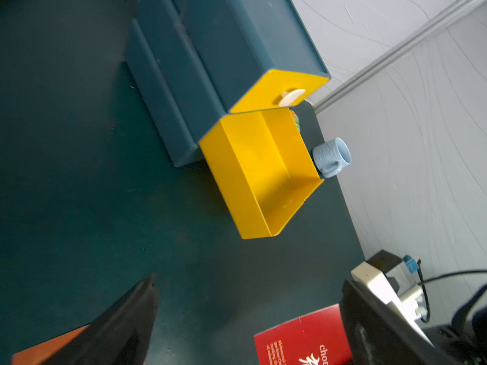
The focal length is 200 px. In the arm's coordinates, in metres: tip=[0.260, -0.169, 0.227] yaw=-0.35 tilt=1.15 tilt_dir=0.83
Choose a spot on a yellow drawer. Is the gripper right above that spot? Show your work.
Yellow drawer: at (256, 154)
Where the gripper would land: (131, 302)
Error right in the picture ≈ 0.133 m
Error up in the picture ≈ 0.220 m
Picture right, in the arm's axes = (cos(yaw), sin(yaw)) = (cos(-0.35), sin(-0.35)) = (0.939, -0.343)
Picture up, in the arm's axes = (-sin(yaw), cos(yaw)) = (0.343, 0.939)
Move = error right × picture right + error up × picture up = 0.133 × (0.939, -0.343) + 0.220 × (0.343, 0.939) = (0.200, 0.161) m
New position = tip + move = (0.260, -0.169) + (0.200, 0.161) = (0.460, -0.008) m
Length of the move = √(0.200² + 0.161²) = 0.257 m
Lined up (within 0.02 m)? 0.257 ≥ 0.02, so no
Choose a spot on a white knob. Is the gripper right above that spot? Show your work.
White knob: at (290, 96)
Where the gripper would land: (131, 302)
Error right in the picture ≈ 0.103 m
Error up in the picture ≈ 0.239 m
Picture right, in the arm's axes = (cos(yaw), sin(yaw)) = (cos(-0.35), sin(-0.35)) = (0.939, -0.343)
Picture up, in the arm's axes = (-sin(yaw), cos(yaw)) = (0.343, 0.939)
Move = error right × picture right + error up × picture up = 0.103 × (0.939, -0.343) + 0.239 × (0.343, 0.939) = (0.179, 0.189) m
New position = tip + move = (0.260, -0.169) + (0.179, 0.189) = (0.439, 0.020) m
Length of the move = √(0.179² + 0.189²) = 0.260 m
Lined up (within 0.02 m)? 0.260 ≥ 0.02, so no
